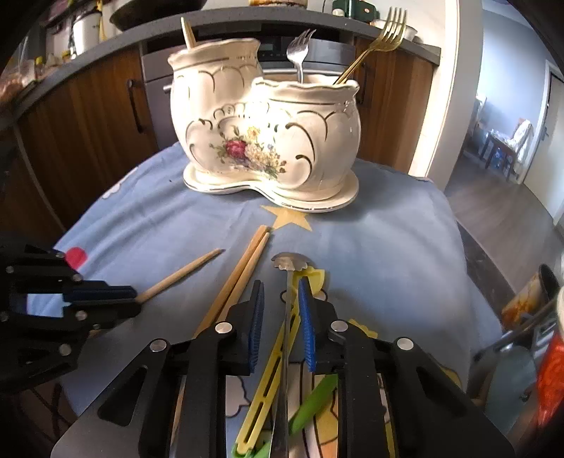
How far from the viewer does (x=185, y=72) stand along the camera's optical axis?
123 millimetres

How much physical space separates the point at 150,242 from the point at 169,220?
1.20 inches

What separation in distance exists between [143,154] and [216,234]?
0.48m

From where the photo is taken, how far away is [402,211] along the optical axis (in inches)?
7.90

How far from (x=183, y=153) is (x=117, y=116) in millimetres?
336

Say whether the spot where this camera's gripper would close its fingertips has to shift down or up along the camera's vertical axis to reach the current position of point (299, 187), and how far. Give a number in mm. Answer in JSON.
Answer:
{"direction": "up", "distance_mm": 72}

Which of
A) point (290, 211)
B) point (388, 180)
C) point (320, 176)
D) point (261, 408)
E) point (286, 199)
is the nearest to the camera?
point (261, 408)

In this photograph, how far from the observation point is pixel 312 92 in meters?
0.12

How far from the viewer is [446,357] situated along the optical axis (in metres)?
0.10

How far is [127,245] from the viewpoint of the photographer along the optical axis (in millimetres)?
170

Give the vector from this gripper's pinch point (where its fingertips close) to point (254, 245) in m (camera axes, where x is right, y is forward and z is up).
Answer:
(-0.024, 0.044, 0.026)

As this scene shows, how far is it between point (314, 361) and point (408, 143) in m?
1.04

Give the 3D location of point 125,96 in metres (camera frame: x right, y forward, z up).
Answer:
(-0.386, 0.345, 0.335)

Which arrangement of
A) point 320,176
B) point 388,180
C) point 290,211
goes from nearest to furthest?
point 320,176
point 290,211
point 388,180

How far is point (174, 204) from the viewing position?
20.9 cm

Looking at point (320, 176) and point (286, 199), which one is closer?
point (320, 176)

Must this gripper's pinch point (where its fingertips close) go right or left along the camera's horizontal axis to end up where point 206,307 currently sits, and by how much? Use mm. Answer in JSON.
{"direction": "left", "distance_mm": 53}

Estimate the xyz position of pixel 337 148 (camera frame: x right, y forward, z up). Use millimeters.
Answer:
(39, 144, 60)

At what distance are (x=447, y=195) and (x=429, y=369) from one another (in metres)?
1.54

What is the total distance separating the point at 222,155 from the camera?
6.81 inches

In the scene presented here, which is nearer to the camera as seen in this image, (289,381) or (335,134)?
(289,381)

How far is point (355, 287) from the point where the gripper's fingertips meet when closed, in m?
0.06

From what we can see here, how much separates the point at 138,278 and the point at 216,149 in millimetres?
127

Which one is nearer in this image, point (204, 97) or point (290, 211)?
point (204, 97)

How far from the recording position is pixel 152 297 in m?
0.14

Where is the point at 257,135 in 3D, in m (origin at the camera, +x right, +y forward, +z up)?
(-0.019, 0.150, 0.072)

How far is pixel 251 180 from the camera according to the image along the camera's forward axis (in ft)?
0.65
